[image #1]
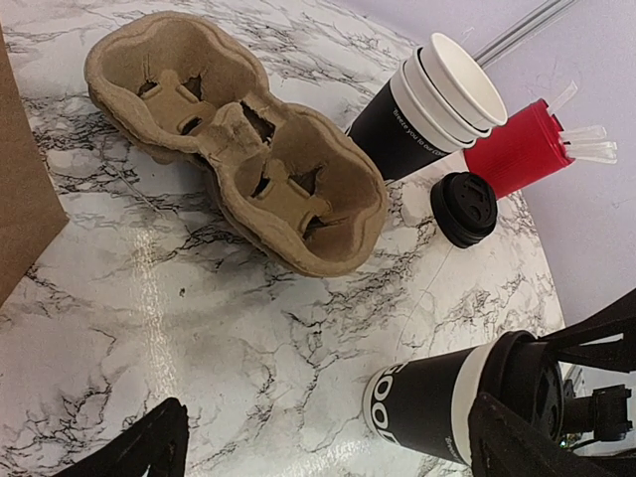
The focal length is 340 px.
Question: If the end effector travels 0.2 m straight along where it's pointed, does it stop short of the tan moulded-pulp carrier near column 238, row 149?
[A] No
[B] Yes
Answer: A

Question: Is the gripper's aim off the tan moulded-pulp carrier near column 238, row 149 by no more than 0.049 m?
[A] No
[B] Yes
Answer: A

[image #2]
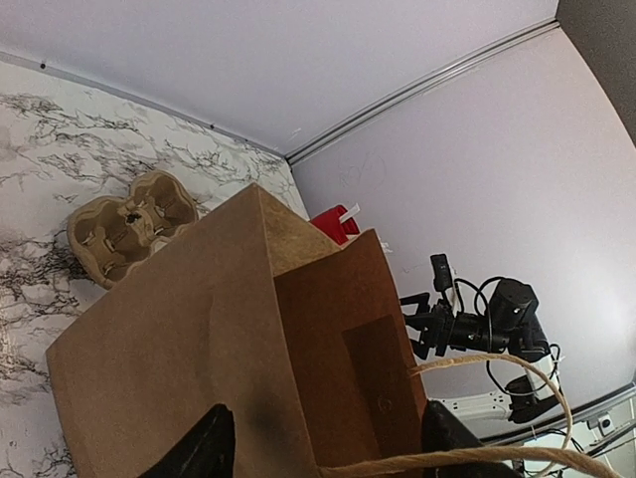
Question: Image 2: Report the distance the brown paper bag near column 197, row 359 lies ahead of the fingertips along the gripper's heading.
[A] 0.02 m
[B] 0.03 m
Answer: B

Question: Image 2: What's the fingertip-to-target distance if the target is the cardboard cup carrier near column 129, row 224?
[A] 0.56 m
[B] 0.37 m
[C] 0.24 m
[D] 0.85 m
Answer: B

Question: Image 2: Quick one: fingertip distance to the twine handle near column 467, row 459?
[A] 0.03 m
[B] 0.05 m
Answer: B

